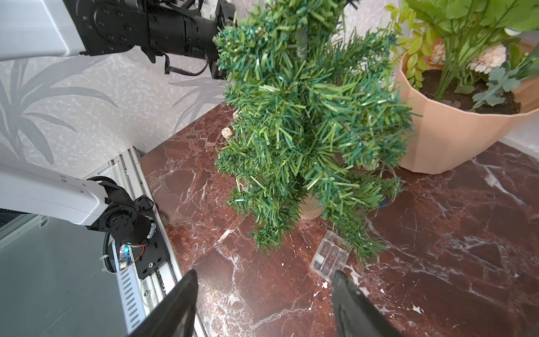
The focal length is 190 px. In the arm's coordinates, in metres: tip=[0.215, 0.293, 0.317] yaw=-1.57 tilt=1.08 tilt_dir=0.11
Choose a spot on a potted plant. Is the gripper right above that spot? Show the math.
Potted plant: pixel (315, 135)
Where the gripper would land: (298, 300)
Error right in the picture ≈ 0.042 m
Error up in the picture ≈ 0.117 m
Picture right, in the arm's axes = (cos(yaw), sin(yaw)) = (cos(-1.57), sin(-1.57)) = (0.001, -1.000)
Picture up, in the arm's axes = (-sin(yaw), cos(yaw)) = (1.000, 0.001)
Move = error right · picture right + error up · picture up = 0.042 · (0.001, -1.000) + 0.117 · (1.000, 0.001) = (0.117, -0.042) m
Target = tip + move = (0.215, 0.293) + (0.117, -0.042) = (0.332, 0.251) m
Distance to move = √(0.117² + (-0.042)²) = 0.124 m
Lined up (within 0.02 m)? 0.124 ≥ 0.02, so no
